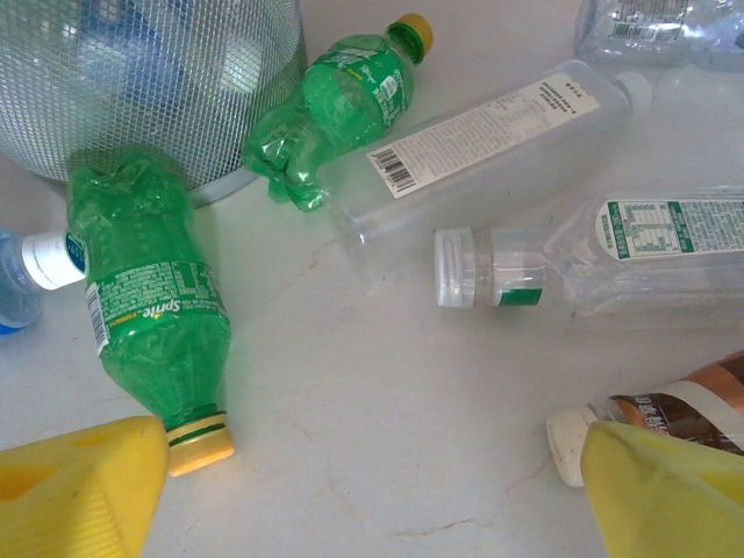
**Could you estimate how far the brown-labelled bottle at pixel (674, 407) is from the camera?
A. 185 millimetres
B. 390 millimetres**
A. 185 millimetres

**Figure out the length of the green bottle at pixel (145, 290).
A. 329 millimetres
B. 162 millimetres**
B. 162 millimetres

